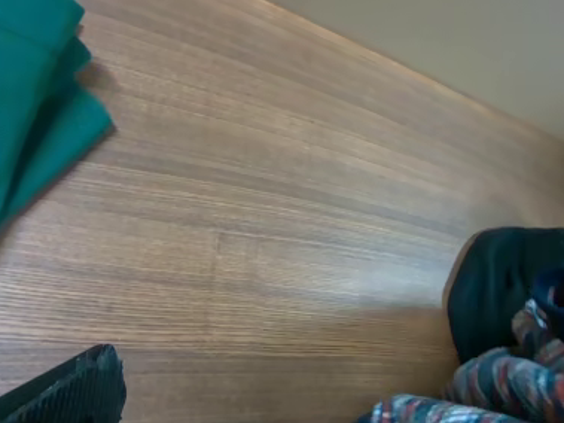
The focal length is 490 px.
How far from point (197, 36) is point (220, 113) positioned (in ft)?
0.274

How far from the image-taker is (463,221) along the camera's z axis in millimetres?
603

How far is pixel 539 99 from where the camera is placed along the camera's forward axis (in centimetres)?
68.0

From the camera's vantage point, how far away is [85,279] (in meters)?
0.381

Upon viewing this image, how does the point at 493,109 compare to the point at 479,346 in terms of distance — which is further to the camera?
the point at 493,109

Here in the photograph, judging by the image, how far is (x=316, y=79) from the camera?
0.549m

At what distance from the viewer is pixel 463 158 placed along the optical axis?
639 mm

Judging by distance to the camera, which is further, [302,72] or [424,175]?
[424,175]

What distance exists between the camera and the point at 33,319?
359 millimetres

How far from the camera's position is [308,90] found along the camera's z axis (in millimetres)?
538

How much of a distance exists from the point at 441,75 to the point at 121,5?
41.6cm

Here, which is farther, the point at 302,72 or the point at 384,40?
the point at 384,40

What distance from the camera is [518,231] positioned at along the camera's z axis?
615 millimetres

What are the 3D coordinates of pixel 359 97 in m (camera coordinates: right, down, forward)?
(0.094, -0.138, 0.574)

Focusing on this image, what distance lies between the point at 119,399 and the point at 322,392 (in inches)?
14.48

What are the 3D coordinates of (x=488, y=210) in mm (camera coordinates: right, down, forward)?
(286, -1, 635)

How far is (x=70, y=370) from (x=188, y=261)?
0.335 metres
